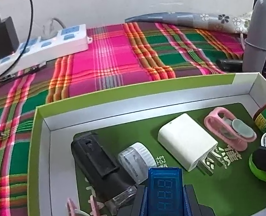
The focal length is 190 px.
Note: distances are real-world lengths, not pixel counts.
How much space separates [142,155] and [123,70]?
0.152 meters

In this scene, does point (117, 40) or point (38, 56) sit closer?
point (38, 56)

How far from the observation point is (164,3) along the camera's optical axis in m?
0.497

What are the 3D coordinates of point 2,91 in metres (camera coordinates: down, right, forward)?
(-0.035, -0.207, 0.254)

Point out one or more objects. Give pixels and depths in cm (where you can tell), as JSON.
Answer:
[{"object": "box", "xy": [151, 91], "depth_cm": 18.0}, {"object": "blue USB meter", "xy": [165, 204], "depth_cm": 10.0}, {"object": "clear capped vial", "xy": [136, 158]}, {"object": "white charger", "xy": [187, 141], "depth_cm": 14.3}, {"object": "pink clip", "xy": [226, 127], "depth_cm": 15.3}]

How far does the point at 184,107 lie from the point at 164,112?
0.072ft

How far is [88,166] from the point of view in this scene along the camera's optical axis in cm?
13.3

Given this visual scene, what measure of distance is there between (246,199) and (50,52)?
1.077 feet

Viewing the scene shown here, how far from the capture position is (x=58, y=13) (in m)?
0.447

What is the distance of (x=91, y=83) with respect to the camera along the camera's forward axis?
9.00 inches

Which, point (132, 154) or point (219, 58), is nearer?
point (132, 154)

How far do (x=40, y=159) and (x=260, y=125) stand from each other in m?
0.203

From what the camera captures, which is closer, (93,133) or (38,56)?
(93,133)

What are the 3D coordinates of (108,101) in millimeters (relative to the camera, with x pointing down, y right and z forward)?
(-6, -23, 176)

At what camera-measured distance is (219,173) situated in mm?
141

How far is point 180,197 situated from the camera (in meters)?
0.101

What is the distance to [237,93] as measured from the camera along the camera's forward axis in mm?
205

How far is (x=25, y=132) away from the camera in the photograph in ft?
0.612
